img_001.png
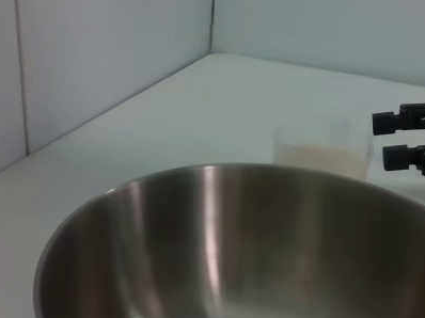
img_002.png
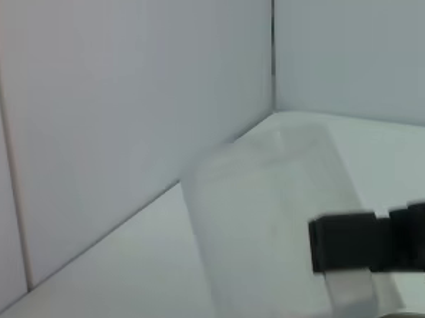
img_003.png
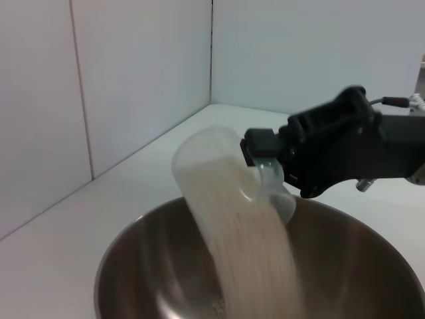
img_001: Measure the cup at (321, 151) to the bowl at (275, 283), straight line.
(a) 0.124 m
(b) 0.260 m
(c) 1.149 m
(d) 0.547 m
a
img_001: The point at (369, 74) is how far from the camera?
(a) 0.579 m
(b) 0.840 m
b
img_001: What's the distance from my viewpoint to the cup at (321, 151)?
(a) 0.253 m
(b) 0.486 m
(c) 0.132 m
b
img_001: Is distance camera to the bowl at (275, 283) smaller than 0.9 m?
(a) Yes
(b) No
a
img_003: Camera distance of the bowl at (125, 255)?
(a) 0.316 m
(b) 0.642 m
a
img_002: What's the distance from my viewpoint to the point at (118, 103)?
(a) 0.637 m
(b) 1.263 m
a
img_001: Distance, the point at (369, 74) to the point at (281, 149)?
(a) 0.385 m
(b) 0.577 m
a
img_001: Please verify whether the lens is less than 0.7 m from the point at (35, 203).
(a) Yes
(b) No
a
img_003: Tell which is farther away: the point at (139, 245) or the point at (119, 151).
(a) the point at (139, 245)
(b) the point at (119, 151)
b
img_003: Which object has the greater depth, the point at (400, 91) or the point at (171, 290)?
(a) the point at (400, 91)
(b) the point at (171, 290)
a
